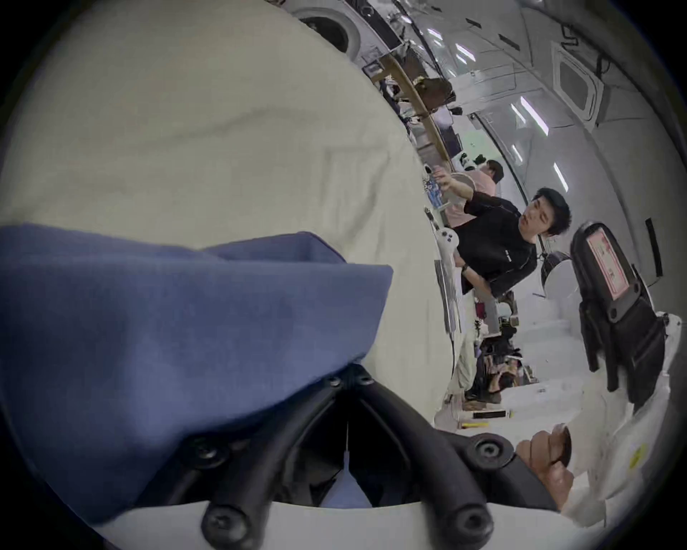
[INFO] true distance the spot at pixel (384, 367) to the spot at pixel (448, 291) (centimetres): 34.4
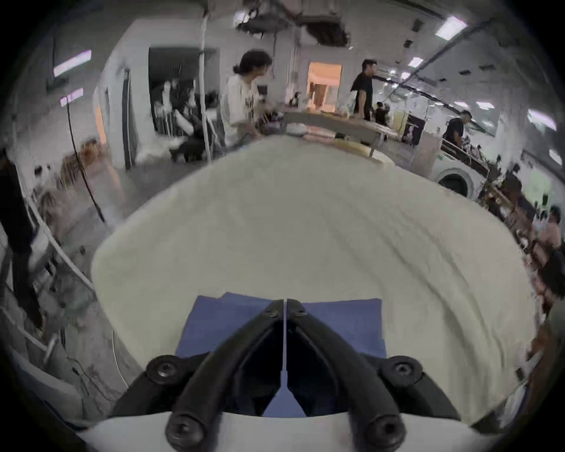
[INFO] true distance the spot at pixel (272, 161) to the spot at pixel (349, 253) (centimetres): 42.0
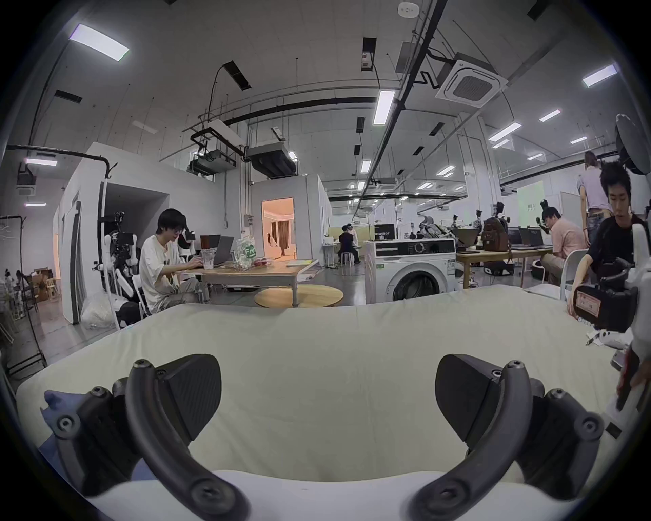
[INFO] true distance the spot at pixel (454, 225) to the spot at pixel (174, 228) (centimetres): 697.8
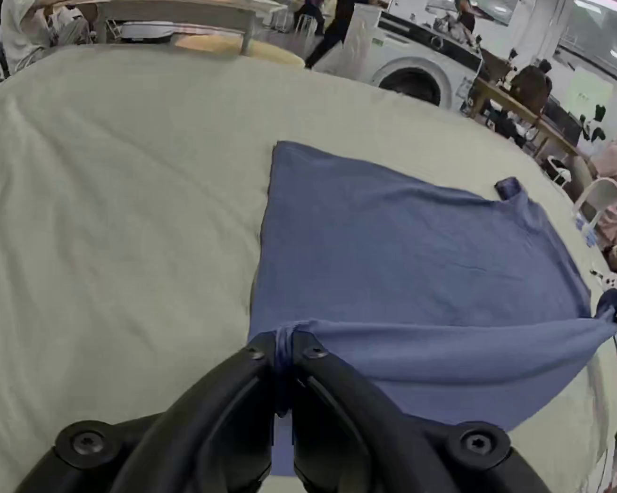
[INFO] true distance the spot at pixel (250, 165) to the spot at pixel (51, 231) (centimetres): 23.9
